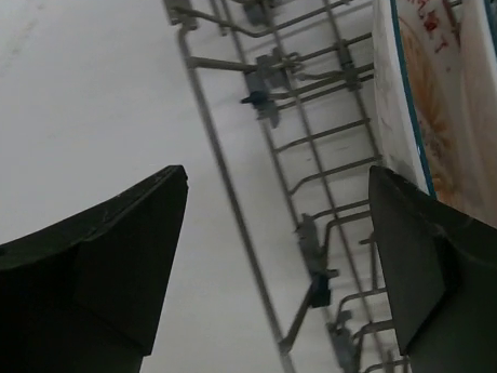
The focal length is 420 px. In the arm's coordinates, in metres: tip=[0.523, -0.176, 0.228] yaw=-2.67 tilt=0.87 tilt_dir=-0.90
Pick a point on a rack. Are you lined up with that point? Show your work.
Rack: pixel (285, 79)
Where the gripper would land if lowered vertically: (340, 137)
Gap right in the image ≈ -0.043 m
Gap up in the image ≈ 0.047 m
Image right, in the arm's axes = (cos(yaw), sin(yaw)) = (cos(-2.67), sin(-2.67)) = (-0.891, -0.454)
Image up, in the arm's axes = (-sin(yaw), cos(yaw)) = (0.454, -0.891)
Move = gap right × image right + gap up × image up = -0.043 × (-0.891, -0.454) + 0.047 × (0.454, -0.891) = (0.060, -0.022) m
Target = tip + move = (0.523, -0.176) + (0.060, -0.022) = (0.583, -0.198) m
Distance to move = √(0.060² + (-0.022)²) = 0.064 m
Lined up (within 0.02 m)? 0.064 ≥ 0.02, so no
